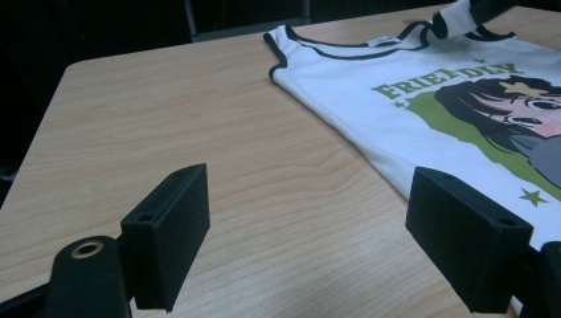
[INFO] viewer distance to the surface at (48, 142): 24.1 cm
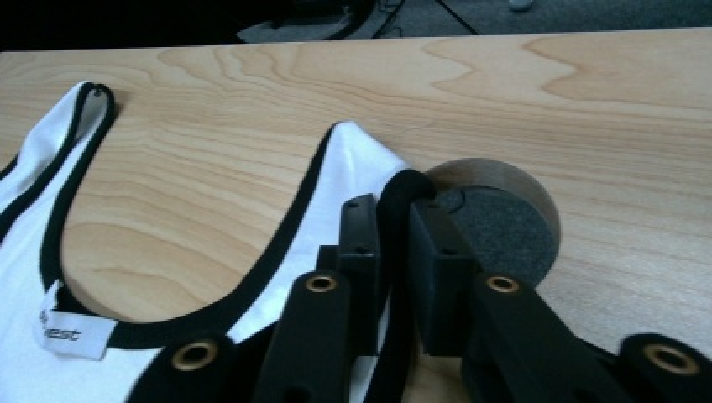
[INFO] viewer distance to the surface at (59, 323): 14.0 cm
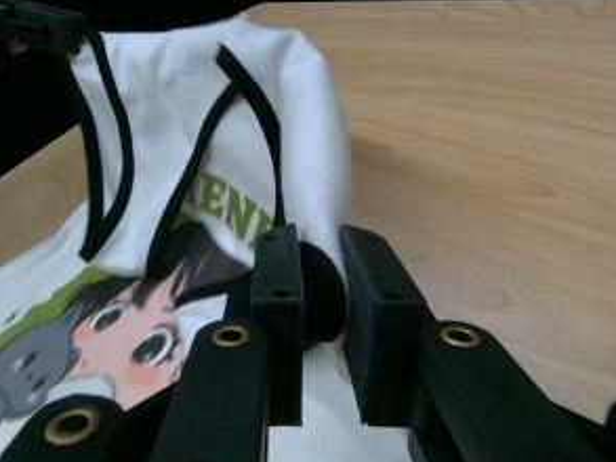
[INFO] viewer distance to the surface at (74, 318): 26.8 cm
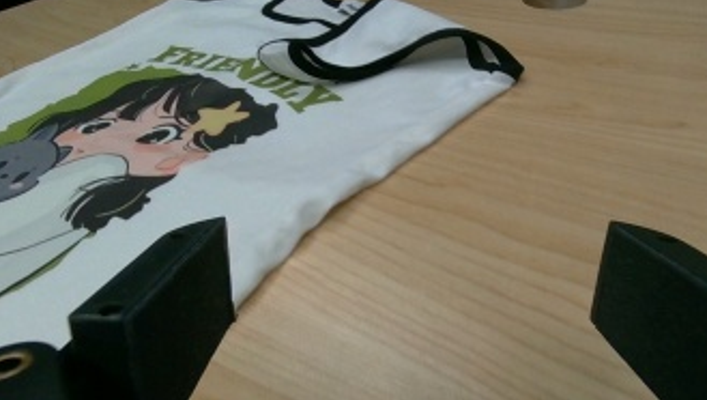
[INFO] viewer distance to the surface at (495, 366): 14.2 cm
